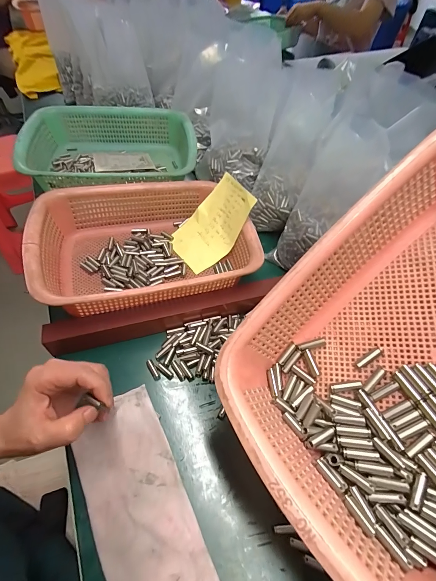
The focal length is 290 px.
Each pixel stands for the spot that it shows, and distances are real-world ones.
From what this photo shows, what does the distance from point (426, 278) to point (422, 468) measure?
0.15 m

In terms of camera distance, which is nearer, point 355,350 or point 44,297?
point 355,350

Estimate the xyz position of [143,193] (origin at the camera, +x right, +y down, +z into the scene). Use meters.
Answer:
(-0.120, -0.155, 0.463)

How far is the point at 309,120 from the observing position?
17.50 inches

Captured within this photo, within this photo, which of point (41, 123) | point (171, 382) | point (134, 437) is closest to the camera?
point (134, 437)

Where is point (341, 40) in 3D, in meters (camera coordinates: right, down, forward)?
(0.503, -1.016, 1.176)

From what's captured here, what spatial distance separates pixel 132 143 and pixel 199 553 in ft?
2.22

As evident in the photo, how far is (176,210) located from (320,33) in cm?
121.1

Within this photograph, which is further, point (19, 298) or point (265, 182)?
point (19, 298)

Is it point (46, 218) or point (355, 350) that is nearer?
point (355, 350)

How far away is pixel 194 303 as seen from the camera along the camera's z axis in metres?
0.38

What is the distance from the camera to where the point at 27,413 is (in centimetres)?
22.8

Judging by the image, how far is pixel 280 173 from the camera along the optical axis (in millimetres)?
498

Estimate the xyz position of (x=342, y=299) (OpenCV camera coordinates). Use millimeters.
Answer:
(118, 8, 273)

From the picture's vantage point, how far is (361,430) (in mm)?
228

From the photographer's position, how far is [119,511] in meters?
0.27

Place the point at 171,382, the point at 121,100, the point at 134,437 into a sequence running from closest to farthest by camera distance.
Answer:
the point at 134,437
the point at 171,382
the point at 121,100

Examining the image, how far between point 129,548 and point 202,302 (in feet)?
0.83

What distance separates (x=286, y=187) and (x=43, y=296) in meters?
0.39

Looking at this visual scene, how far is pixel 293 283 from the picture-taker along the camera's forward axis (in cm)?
23.3

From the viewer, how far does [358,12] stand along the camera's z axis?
1.09m

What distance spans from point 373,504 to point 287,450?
0.223 ft

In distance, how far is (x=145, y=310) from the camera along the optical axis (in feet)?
1.18
